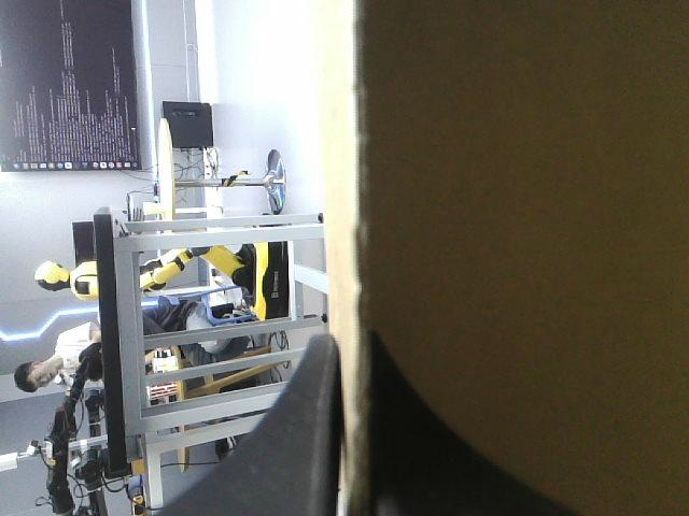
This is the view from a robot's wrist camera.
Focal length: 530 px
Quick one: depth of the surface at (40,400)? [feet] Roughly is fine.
15

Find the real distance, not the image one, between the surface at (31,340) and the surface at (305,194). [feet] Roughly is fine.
11

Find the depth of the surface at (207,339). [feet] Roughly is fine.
8

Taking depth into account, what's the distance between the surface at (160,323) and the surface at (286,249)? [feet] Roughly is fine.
3

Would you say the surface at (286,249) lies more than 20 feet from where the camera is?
No

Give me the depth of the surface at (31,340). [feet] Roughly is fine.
16

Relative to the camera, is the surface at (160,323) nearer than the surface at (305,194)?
No

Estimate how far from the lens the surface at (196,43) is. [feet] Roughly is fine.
16

